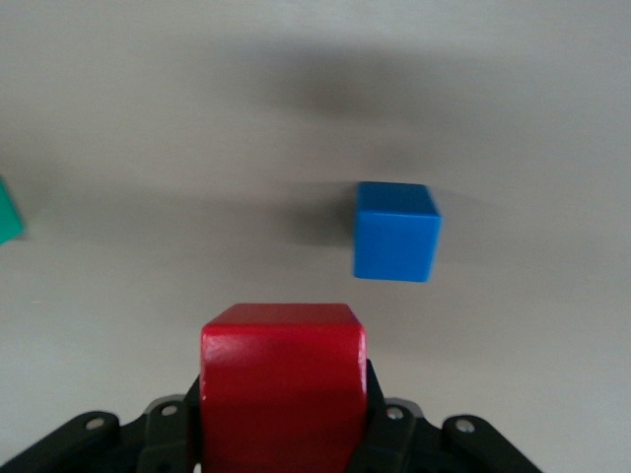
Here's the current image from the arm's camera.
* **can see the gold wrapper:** No.
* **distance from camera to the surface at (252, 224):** 11.5 in.
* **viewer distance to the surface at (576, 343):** 12.6 in.
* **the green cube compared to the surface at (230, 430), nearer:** The surface at (230, 430).
